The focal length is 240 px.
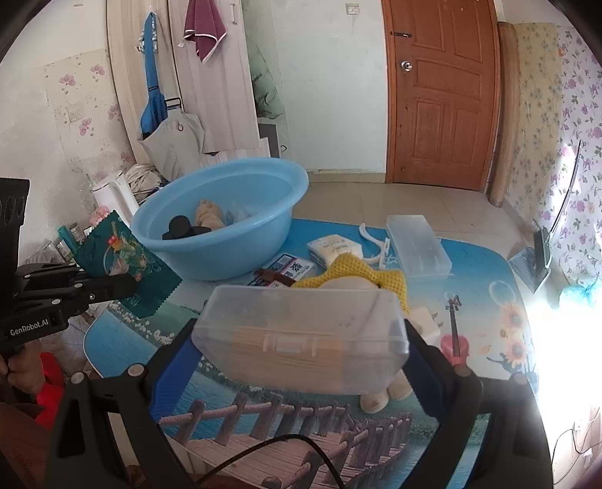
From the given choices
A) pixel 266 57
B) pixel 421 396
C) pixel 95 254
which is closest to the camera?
pixel 421 396

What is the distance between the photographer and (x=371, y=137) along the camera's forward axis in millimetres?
1449

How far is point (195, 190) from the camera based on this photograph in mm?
382

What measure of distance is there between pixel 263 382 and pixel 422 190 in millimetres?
1740

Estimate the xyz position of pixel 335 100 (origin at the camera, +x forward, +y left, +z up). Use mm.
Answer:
(1328, -224, 934)

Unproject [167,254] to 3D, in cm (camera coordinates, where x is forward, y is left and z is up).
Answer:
(24.1, 15.2, -1.1)

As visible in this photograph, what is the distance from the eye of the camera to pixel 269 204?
0.39 m

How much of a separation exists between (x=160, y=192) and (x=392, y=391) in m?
0.41

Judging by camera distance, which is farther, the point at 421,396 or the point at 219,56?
the point at 219,56

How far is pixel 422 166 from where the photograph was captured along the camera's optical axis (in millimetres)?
1499

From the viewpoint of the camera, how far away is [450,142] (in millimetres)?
1325

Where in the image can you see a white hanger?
(373, 240)

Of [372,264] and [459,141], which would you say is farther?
[459,141]

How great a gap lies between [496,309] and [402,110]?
150.3 cm

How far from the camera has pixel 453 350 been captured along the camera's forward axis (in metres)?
0.18

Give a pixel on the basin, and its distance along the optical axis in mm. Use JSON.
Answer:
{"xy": [225, 259], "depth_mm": 250}

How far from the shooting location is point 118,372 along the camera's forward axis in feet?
0.60

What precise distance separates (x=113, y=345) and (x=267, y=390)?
0.21m

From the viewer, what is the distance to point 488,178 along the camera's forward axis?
1391mm

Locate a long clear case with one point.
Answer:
[418, 244]
